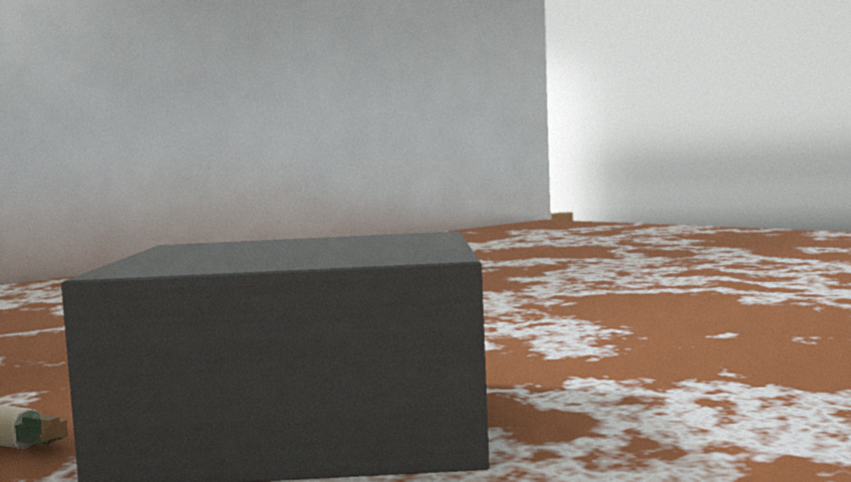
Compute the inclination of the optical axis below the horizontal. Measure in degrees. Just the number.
6
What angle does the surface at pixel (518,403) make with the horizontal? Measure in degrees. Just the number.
0
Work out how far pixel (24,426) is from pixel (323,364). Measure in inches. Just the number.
5.1
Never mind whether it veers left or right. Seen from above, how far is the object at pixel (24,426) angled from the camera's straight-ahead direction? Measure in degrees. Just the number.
64
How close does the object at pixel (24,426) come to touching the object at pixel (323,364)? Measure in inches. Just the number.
0.8
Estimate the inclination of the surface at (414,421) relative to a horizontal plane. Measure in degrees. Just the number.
90
